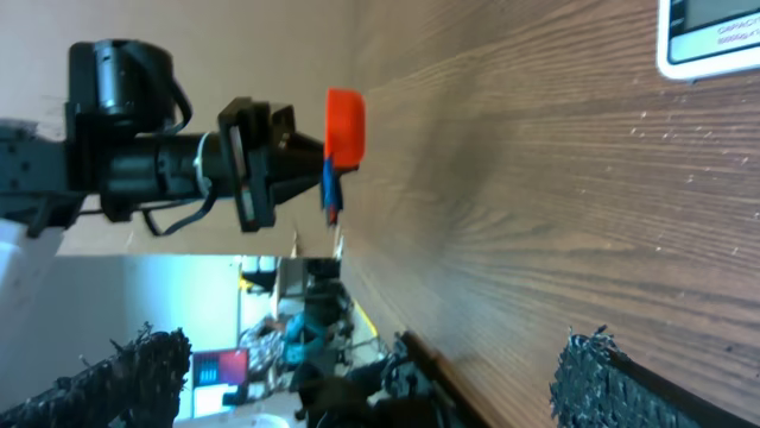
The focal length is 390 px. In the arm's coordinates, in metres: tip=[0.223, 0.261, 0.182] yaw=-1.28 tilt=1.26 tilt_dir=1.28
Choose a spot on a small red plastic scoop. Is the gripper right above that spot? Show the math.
Small red plastic scoop: at (344, 138)
Where the gripper would land: right of the picture
Error right in the picture ≈ -0.186 m
Error up in the picture ≈ 0.115 m
Picture right, in the arm's axes = (cos(yaw), sin(yaw)) = (cos(-1.28), sin(-1.28)) = (0.287, -0.958)
Picture up, in the arm's axes = (-sin(yaw), cos(yaw)) = (0.958, 0.287)
Move = error right · picture right + error up · picture up = -0.186 · (0.287, -0.958) + 0.115 · (0.958, 0.287) = (0.057, 0.211) m
Goal = tip + move = (0.223, 0.261) + (0.057, 0.211) = (0.280, 0.472) m
Distance to move = √(0.057² + 0.211²) = 0.219 m
Lined up (within 0.02 m)? 0.219 ≥ 0.02, so no
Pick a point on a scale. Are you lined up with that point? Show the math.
Scale: at (708, 31)
Where the gripper would land: right of the picture
Error right in the picture ≈ -0.014 m
Error up in the picture ≈ 0.135 m
Picture right, in the arm's axes = (cos(yaw), sin(yaw)) = (cos(-1.28), sin(-1.28)) = (0.287, -0.958)
Picture up, in the arm's axes = (-sin(yaw), cos(yaw)) = (0.958, 0.287)
Move = error right · picture right + error up · picture up = -0.014 · (0.287, -0.958) + 0.135 · (0.958, 0.287) = (0.125, 0.052) m
Goal = tip + move = (0.223, 0.261) + (0.125, 0.052) = (0.348, 0.313) m
Distance to move = √(0.125² + 0.052²) = 0.135 m
Lined up (within 0.02 m)? 0.135 ≥ 0.02, so no
